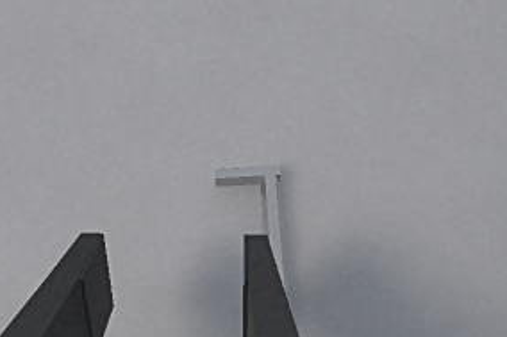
> Lateral offset, tool tip to the point at (x=370, y=270)? Reply in plain English.
The horizontal offset in the image from the tool tip to the point at (x=370, y=270) is 0.05 meters to the right.
> Find: distance between gripper tips and the hex key. Reply in plain English.
The hex key is located 0.04 meters from the end effector's fingertips.
> If the gripper moves 0.04 meters in the direction it points, is it still short of the point at (x=370, y=270), or not? (yes/no)
no
